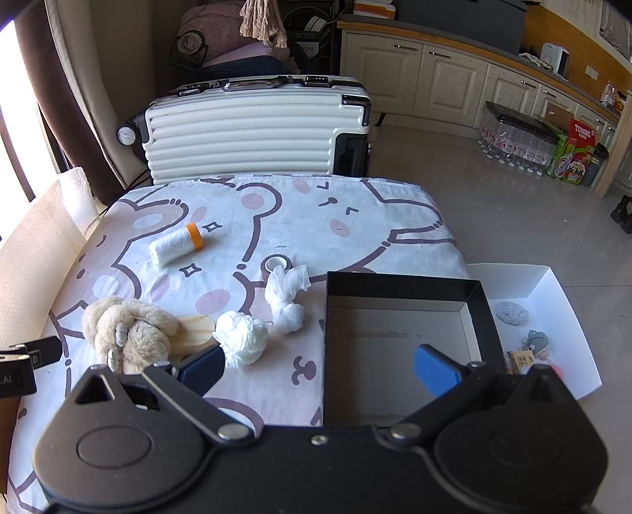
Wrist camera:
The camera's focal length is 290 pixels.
depth from camera for the spot at (345, 35) 94.5 cm
Measured from the camera, is the spot at (206, 300) farther than the spot at (307, 62)? No
Find the distance between the spot at (225, 71) and the camera. 59.1 cm
farther from camera: the spot at (407, 367) than the spot at (402, 69)? No
Calculate the distance from the spot at (307, 62) to the spot at (514, 367). 113.5 cm
how about the spot at (514, 367), is it farther than 20 cm from the camera Yes
